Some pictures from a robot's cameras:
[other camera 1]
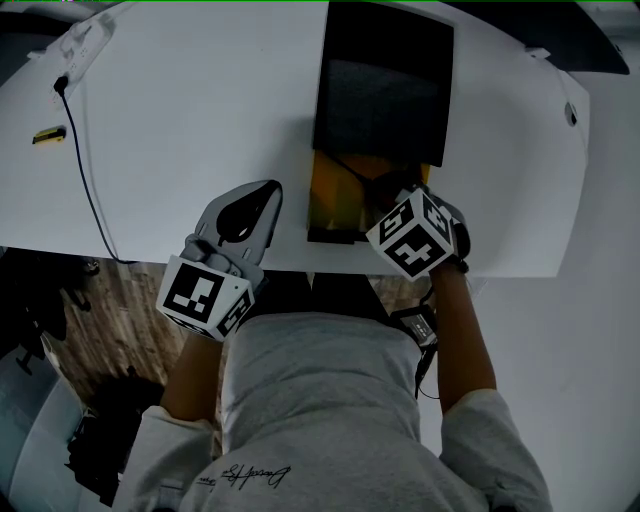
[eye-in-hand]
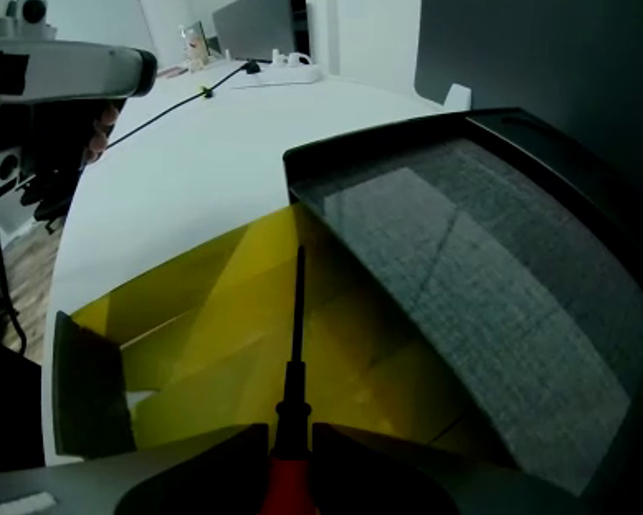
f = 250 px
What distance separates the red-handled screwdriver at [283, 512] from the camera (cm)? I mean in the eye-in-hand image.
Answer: 7.3cm.
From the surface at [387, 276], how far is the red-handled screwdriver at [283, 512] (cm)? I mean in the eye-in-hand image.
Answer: 11.2cm.
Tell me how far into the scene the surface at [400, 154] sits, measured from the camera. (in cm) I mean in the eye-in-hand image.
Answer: 15.9cm.
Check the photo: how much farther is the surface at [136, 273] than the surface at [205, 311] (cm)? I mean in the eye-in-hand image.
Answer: 2.7cm.
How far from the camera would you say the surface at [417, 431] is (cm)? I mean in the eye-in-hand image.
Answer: 10.2cm.
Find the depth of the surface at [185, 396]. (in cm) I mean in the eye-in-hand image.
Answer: 11.4cm.
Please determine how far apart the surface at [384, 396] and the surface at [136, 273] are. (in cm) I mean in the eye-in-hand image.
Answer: 20.9cm.
